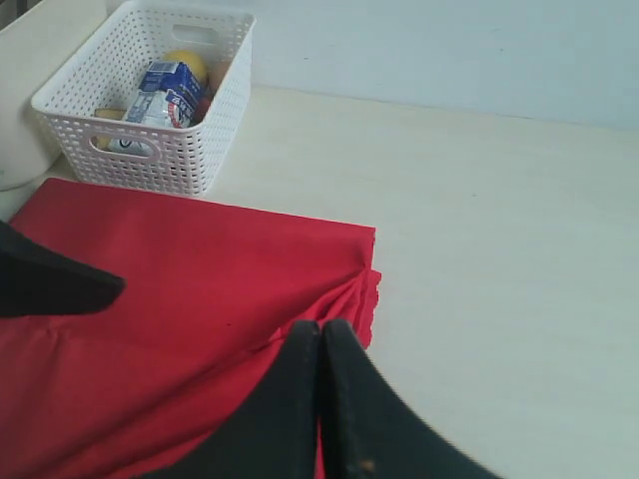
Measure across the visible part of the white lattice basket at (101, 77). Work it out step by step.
Physical size ~ 19.0 cm
Edge pixels: (49, 80), (244, 107)
Size in pixels = sqrt((244 - 49)**2 + (107 - 80)**2) = 197 px
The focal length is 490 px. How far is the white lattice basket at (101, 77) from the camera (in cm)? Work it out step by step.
Depth = focal length * physical size / size in pixels = 490 * 19.0 / 197 = 47.3 cm
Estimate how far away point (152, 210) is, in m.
0.446
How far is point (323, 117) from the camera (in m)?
0.574
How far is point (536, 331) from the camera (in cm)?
39.3
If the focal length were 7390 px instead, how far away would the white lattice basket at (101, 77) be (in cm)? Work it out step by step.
Depth = focal length * physical size / size in pixels = 7390 * 19.0 / 197 = 712.7 cm
